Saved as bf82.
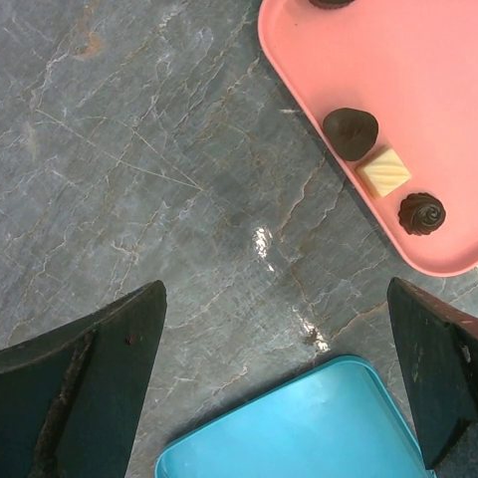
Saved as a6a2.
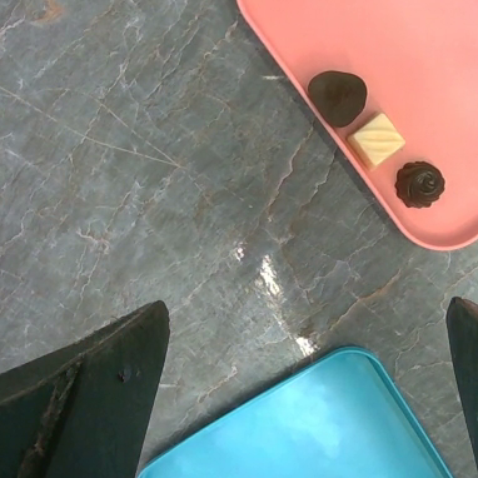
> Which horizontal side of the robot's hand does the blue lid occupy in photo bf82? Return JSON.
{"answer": "right"}
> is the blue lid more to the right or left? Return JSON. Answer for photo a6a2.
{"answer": "right"}
